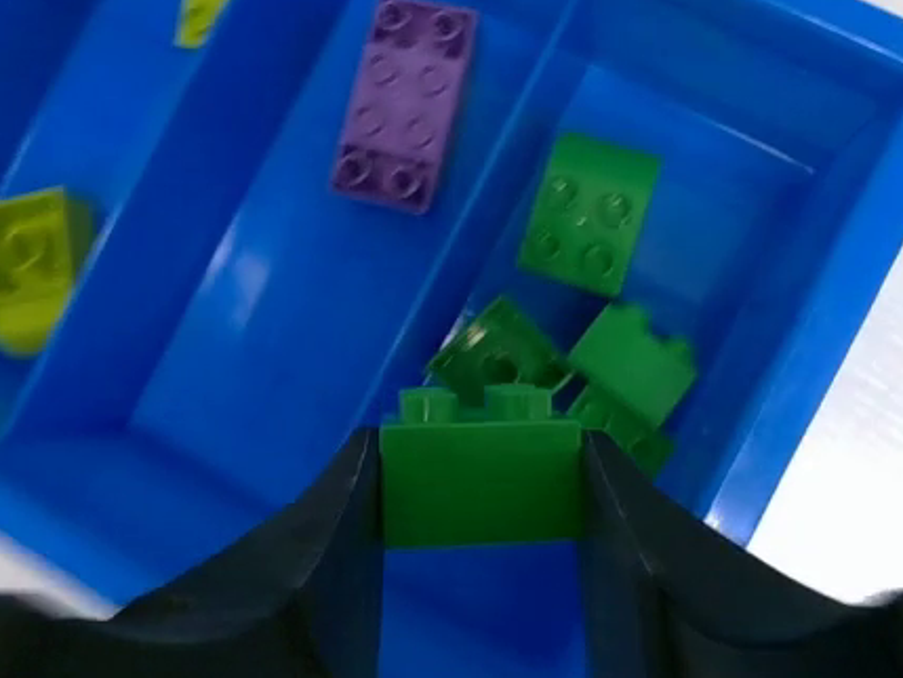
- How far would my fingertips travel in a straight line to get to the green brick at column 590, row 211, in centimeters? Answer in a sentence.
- The gap from the gripper tips to the green brick at column 590, row 211 is around 11.1 cm.
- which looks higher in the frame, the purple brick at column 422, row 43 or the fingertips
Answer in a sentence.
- In the frame, the purple brick at column 422, row 43 appears higher than the fingertips.
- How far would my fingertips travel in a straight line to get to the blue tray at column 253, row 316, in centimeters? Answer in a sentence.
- The gap from the gripper tips to the blue tray at column 253, row 316 is around 14.5 cm.
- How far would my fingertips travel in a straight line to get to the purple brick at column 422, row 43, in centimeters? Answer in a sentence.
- The gap from the gripper tips to the purple brick at column 422, row 43 is around 14.9 cm.
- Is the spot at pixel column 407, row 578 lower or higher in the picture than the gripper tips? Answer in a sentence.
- The spot at pixel column 407, row 578 is lower in the picture.
